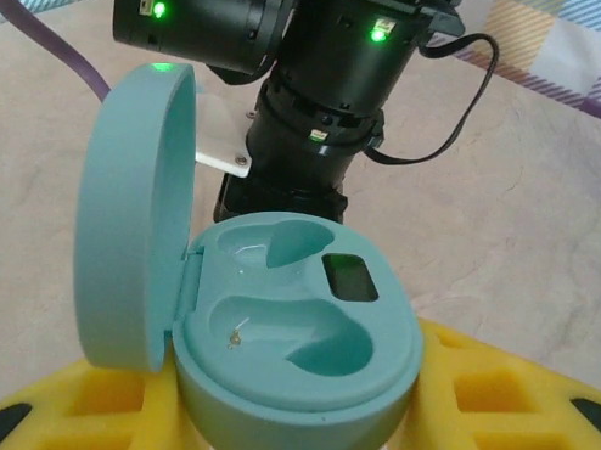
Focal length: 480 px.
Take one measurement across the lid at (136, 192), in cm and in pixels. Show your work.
Real size ≈ 4.1 cm
Opposite edges: (116, 366), (151, 64)
Size in pixels = √((151 - 116)² + (366 - 64)²) = 304 px
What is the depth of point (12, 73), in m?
0.497
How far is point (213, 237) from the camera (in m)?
0.095
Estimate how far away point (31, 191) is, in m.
0.383
